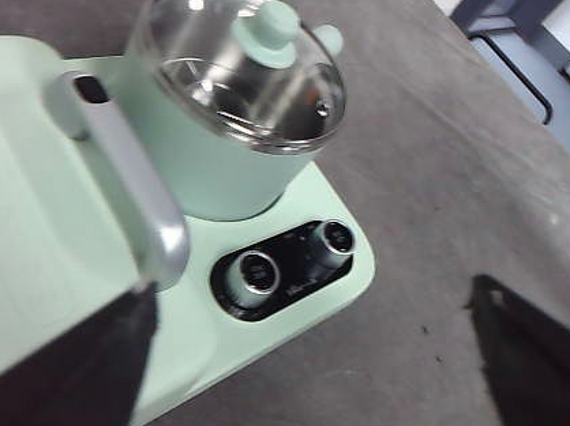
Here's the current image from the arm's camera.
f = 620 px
Operator: If you flipped this picture across its vertical axis, on which side of the knob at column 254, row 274 would the silver handle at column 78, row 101 be: right or left?
Robot: Right
Operator: The silver handle would linger in the frame longest under a pan in which direction, left or right?
Robot: Left
